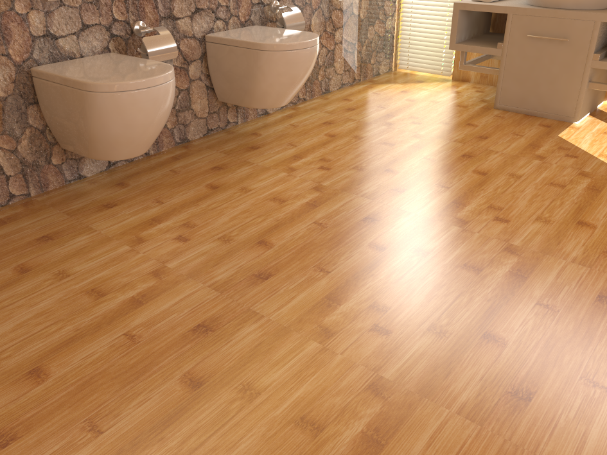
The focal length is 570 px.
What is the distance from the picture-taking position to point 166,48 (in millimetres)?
2448

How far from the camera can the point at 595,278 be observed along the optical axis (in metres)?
1.77

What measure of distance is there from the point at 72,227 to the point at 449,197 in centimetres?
146

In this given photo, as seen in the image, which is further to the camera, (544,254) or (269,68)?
(269,68)

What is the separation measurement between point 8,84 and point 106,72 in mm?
382

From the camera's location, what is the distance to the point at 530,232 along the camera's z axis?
6.67 ft

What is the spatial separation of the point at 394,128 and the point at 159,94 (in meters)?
1.44

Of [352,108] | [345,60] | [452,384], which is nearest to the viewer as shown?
[452,384]

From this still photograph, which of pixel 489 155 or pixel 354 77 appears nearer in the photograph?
pixel 489 155

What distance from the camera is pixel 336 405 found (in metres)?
1.32

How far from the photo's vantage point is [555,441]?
3.99ft

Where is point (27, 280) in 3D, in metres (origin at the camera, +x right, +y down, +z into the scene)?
(-0.87, 0.17, 1.81)

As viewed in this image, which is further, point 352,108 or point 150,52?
point 352,108

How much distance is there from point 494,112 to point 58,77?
7.73ft

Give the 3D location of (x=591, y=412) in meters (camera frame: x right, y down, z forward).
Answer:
(0.66, 0.42, 1.29)

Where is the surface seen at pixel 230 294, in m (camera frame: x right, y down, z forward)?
(-0.22, 0.20, 1.72)

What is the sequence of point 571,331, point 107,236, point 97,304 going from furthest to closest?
point 107,236 → point 97,304 → point 571,331

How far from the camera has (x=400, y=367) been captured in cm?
143

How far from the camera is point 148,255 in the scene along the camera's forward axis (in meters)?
1.94

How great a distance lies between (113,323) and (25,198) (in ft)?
3.27

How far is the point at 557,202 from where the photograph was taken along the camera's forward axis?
7.39ft

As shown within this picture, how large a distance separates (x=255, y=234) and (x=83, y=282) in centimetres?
60

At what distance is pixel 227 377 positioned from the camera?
4.62 feet
